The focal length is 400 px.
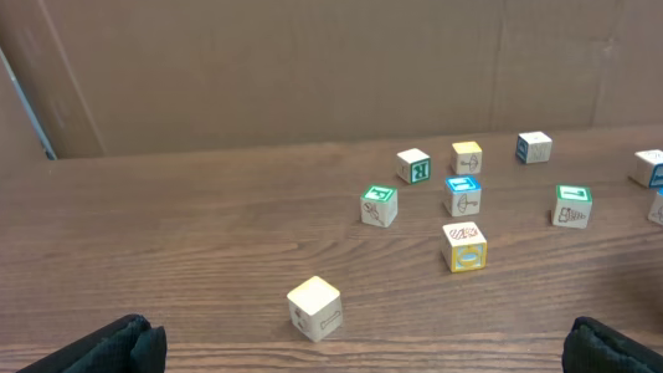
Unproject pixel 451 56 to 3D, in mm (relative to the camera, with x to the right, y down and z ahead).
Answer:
(168, -182, 562)

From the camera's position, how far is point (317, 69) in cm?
59.7

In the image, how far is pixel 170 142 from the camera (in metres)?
0.690

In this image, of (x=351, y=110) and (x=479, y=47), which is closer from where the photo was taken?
(x=479, y=47)

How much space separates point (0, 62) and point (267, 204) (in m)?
0.527

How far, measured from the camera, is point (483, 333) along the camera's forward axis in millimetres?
288

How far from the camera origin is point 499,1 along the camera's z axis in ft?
1.706

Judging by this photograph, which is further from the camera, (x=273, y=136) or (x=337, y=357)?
(x=273, y=136)

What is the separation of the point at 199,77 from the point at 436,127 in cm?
37.0

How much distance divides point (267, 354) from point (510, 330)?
0.180 m

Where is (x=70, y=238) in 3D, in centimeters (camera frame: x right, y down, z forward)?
(-29.6, 5.9, 46.6)

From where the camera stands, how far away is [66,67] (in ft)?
2.138

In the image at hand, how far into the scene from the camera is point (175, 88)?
25.29 inches

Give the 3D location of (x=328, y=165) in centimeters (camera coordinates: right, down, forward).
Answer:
(-0.4, -2.8, 56.0)

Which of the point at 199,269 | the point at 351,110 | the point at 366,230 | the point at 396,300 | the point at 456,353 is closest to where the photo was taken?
the point at 456,353

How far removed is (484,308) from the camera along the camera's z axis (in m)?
0.309

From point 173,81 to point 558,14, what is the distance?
1.830 feet

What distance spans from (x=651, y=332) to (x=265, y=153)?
505mm

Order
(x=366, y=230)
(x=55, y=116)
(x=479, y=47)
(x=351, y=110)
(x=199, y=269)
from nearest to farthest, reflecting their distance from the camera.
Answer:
(x=199, y=269), (x=366, y=230), (x=479, y=47), (x=351, y=110), (x=55, y=116)

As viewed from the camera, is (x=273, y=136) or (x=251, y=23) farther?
(x=273, y=136)

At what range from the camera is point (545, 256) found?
0.352 m

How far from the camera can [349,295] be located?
1.107ft

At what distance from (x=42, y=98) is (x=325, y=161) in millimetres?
493
